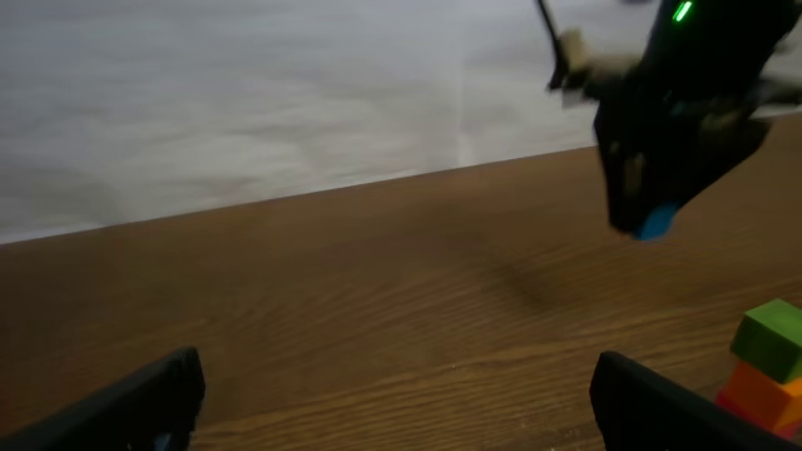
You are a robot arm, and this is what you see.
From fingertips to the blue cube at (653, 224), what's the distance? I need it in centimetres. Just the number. 24.2
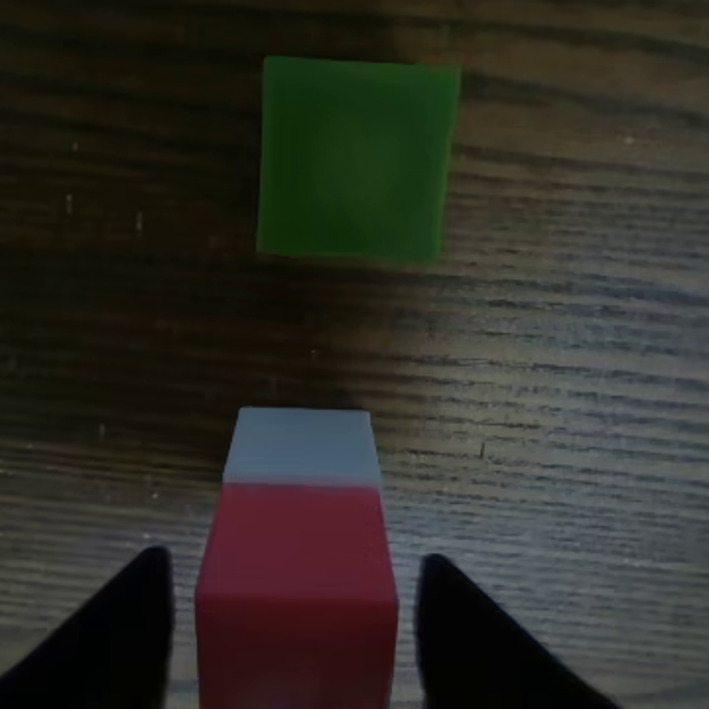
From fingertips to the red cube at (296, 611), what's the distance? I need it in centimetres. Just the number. 1.8
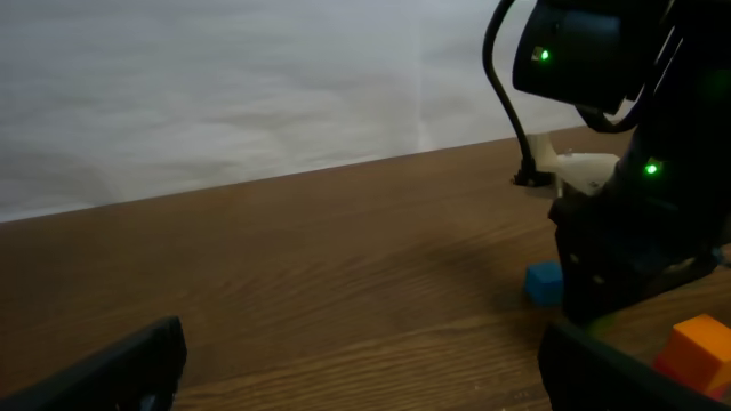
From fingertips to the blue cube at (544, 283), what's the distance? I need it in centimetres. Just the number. 28.4
